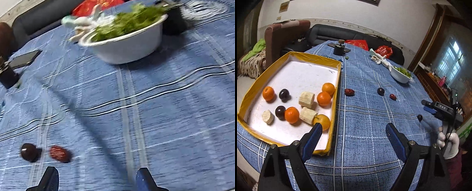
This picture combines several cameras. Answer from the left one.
Prompt: What's the distance to point (115, 146) from the camera position? A rough figure will do.
Response: The distance between the lens and point (115, 146) is 200 mm.

Prompt: how far away is the dark plum at pixel (29, 151) from the camera in this shot
A rough figure will do.
Response: In camera coordinates, the dark plum at pixel (29, 151) has a depth of 227 mm.

Prompt: Please report the distance between the lens and point (116, 40). A rough figure will do.
Response: The range from the camera to point (116, 40) is 237 mm.

